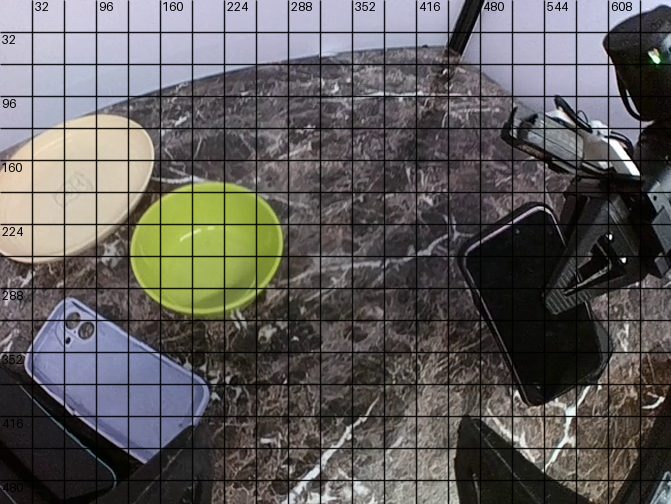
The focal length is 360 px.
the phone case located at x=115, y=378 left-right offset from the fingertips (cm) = left 16.0
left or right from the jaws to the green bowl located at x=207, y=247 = left
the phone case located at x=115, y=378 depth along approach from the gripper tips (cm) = 10.5
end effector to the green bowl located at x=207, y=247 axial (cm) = 20.4
